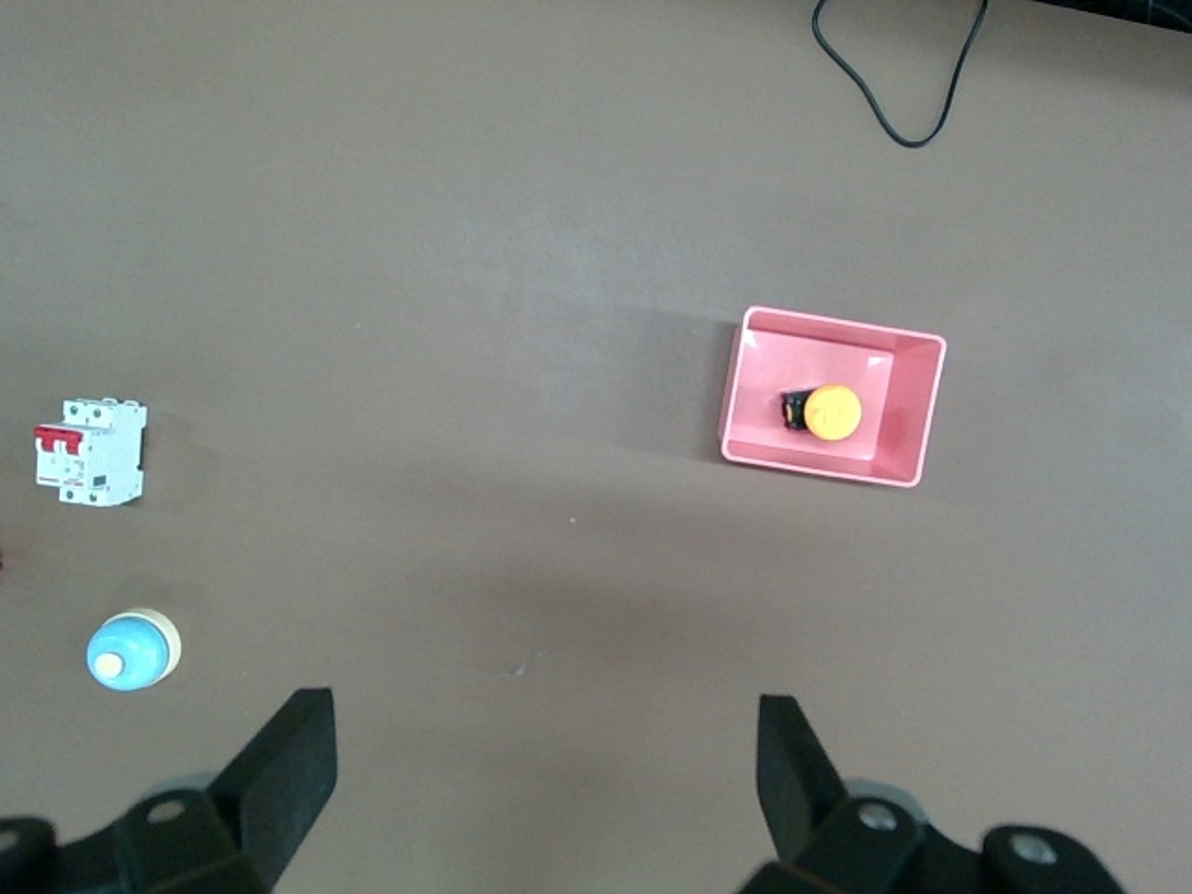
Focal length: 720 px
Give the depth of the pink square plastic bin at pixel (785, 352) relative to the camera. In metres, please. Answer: 0.572 metres
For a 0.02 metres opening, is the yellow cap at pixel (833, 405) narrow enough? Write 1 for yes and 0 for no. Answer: 0
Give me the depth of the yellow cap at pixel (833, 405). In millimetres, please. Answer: 496 millimetres
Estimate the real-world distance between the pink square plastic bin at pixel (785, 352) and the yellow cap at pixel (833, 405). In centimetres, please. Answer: 9.0 centimetres
